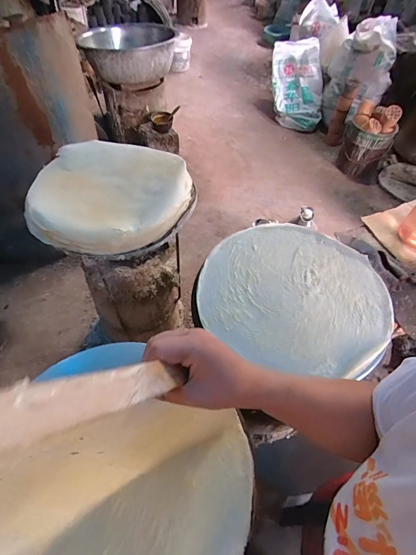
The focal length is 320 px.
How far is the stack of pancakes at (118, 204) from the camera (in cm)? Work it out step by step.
Edges: (25, 197), (191, 197)
Real size ≈ 39.2 cm
Size in pixels = 191 − 25 = 166 px
Depth = focal length × real size / size in pixels = 320 × 39.2 / 166 = 75.6 cm
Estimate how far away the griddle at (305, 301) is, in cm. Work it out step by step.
Edges: (191, 301), (391, 301)
Real size ≈ 40.5 cm
Size in pixels = 391 − 191 = 200 px
Depth = focal length × real size / size in pixels = 320 × 40.5 / 200 = 64.8 cm
